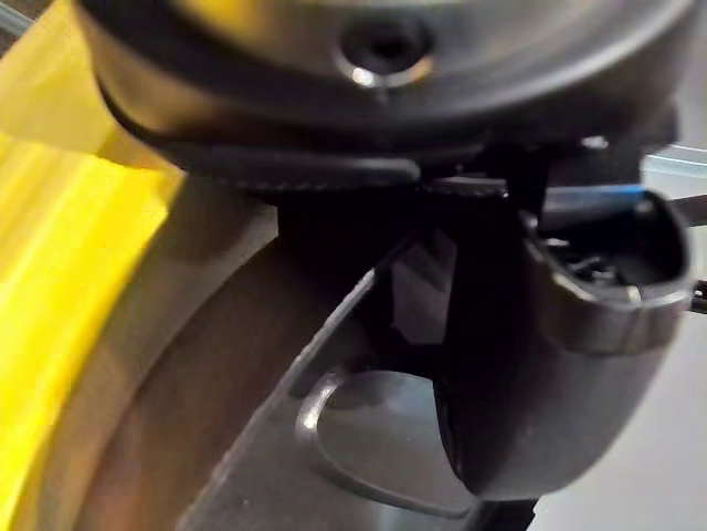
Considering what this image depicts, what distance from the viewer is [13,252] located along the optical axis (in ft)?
0.16

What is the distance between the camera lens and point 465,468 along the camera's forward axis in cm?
7.2

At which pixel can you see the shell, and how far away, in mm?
(222,399), 59 mm

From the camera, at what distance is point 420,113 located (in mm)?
44

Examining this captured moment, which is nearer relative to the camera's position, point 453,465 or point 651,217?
point 651,217

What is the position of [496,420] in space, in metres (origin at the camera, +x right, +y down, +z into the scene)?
(0.024, 0.026, 0.063)

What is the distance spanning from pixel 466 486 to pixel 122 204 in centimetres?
8.7

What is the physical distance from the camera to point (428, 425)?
0.354ft

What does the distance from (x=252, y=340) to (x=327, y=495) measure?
7.3cm

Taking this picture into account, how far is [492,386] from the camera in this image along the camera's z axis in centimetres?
6.1

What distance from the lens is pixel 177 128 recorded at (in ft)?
0.16

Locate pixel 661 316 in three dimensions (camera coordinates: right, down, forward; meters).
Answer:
(0.039, 0.004, 0.044)

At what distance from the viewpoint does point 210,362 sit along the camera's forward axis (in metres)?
0.06

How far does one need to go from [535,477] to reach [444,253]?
0.159 feet

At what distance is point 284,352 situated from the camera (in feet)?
0.20

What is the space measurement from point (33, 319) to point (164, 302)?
1.8cm

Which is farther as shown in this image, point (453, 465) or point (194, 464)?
point (453, 465)

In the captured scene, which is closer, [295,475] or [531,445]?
[531,445]
